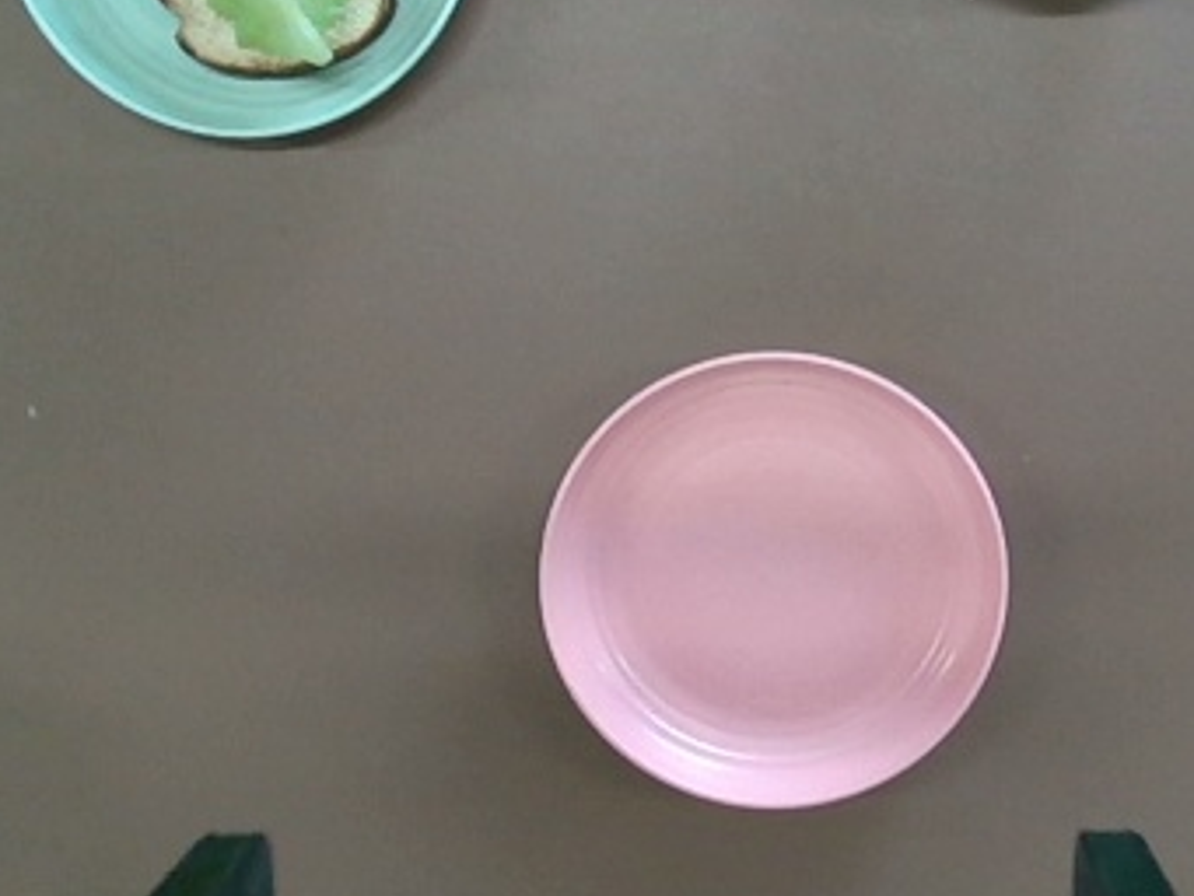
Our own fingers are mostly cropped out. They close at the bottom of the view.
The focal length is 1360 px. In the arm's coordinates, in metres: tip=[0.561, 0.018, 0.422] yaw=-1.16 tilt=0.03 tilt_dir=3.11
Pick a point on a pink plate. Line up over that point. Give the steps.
Pink plate: pixel (772, 544)
Spot straight below the gripper: (754, 380)
Error right in the image ≈ 0.006 m
Error up in the image ≈ -0.074 m
Image right, in the arm's axes = (cos(yaw), sin(yaw)) = (cos(-1.16), sin(-1.16)) = (0.399, -0.917)
Image up, in the arm's axes = (-sin(yaw), cos(yaw)) = (0.917, 0.399)
Move = error right × image right + error up × image up = 0.006 × (0.399, -0.917) + (-0.074) × (0.917, 0.399) = (-0.065, -0.035) m
Target = tip + move = (0.561, 0.018) + (-0.065, -0.035) = (0.496, -0.017) m
Length of the move = √((-0.065)² + (-0.035)²) = 0.074 m
Already lined up (within 0.02 m)? 0.074 ≥ 0.02, so no
